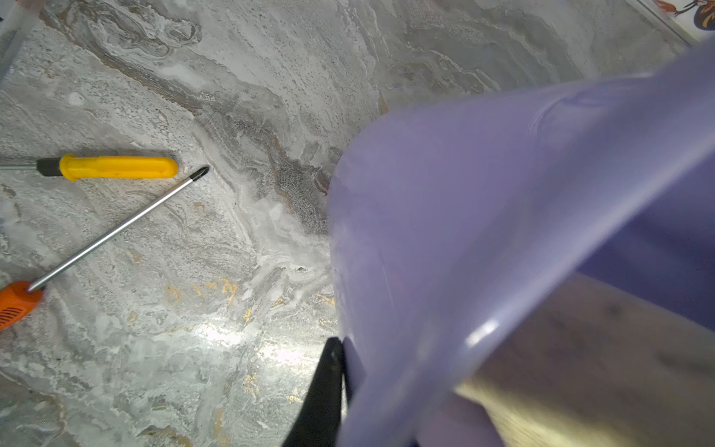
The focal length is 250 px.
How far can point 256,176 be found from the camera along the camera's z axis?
8.56 inches

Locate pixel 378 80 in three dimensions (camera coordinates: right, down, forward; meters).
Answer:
(0.025, -0.120, 0.241)

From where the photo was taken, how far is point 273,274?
0.732 ft

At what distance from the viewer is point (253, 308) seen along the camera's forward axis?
22.0 cm

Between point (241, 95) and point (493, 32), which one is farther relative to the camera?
point (493, 32)

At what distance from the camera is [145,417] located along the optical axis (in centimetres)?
20.5

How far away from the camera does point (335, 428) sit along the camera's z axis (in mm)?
62

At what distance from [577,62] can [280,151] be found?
366 millimetres

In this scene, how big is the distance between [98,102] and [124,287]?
136 mm

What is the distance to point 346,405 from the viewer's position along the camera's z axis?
7.1 centimetres

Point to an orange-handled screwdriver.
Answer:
(15, 304)

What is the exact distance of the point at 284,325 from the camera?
22.6 cm

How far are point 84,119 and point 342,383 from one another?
25.9 centimetres

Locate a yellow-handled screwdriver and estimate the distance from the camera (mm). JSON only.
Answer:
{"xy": [112, 166], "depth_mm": 183}

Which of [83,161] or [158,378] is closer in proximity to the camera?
[83,161]

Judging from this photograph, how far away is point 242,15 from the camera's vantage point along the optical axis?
0.216m

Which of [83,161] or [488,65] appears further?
[488,65]

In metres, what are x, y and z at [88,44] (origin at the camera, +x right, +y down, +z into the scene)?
(-0.200, -0.120, 0.189)

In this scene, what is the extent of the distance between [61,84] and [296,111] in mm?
171
